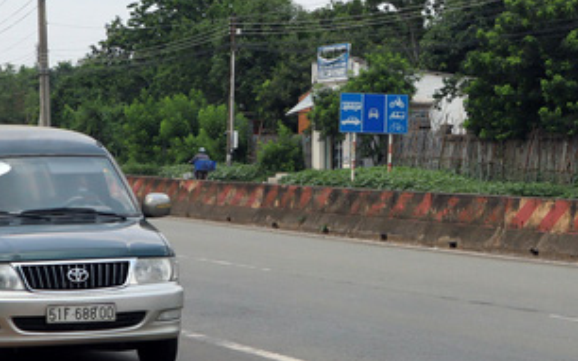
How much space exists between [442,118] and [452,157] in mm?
11408

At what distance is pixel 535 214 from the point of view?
22.6 metres

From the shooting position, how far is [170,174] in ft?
201

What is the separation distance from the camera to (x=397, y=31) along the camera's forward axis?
75707mm

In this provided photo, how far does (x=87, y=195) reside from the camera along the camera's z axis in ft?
36.6

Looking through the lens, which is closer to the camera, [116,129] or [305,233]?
[305,233]

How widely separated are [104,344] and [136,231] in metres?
0.97

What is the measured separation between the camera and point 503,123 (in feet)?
146

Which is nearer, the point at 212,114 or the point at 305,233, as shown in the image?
the point at 305,233

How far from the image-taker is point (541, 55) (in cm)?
4358

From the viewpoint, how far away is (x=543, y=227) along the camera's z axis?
22.3 meters

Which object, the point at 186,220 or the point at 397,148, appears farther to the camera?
the point at 397,148

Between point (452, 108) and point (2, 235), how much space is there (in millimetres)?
48878

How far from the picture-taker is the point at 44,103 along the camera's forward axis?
65333 millimetres

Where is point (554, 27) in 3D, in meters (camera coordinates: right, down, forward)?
(8.11, -4.68, 43.50)

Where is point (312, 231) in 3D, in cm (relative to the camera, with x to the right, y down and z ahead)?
(49, 105, 2925)

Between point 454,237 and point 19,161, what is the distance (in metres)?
14.2

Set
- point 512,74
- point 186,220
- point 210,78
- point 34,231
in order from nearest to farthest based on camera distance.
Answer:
point 34,231
point 186,220
point 512,74
point 210,78

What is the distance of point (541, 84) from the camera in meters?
42.9

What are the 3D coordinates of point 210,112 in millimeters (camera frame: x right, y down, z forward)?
(-3714, -3224, 68195)

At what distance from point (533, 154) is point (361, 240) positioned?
17863mm

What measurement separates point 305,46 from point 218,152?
9972 mm

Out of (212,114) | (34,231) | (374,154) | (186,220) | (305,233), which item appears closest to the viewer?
(34,231)
